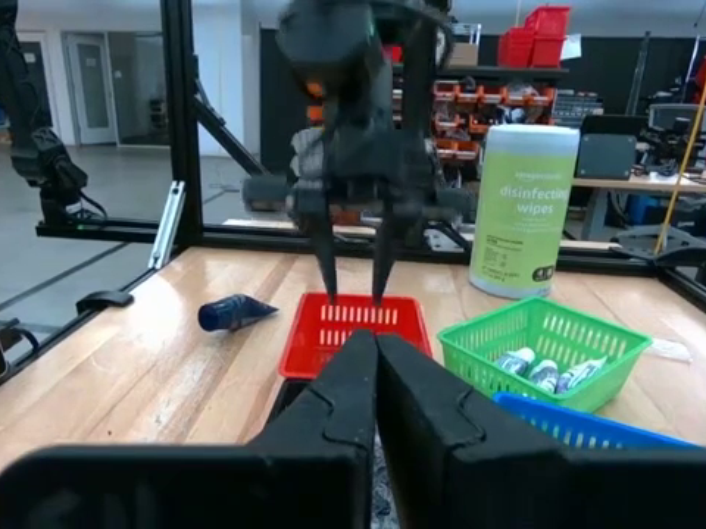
the spot at pixel column 119, row 91 depth from viewpoint (centimeters): 451.9
point-to-point distance the spot at pixel column 119, row 91–the spot at pixel column 515, row 406 (centimeters): 514.6
range the spot at pixel column 583, row 210 to the spot at pixel column 647, row 65 (centimeters): 233.4
excess range of the spot at pixel column 647, row 65 relative to the spot at pixel column 515, row 406 (centimeters): 423.5
the spot at pixel column 462, row 428 distance from viewpoint (centimeters): 6.2
Distance (the spot at pixel column 506, row 401, the spot at pixel column 462, row 428) (centimeters): 28.4
the spot at pixel column 221, row 121 camera distance (centimeters): 76.1
farther one between the spot at pixel column 506, row 401 and the spot at pixel column 583, row 210: spot at pixel column 583, row 210
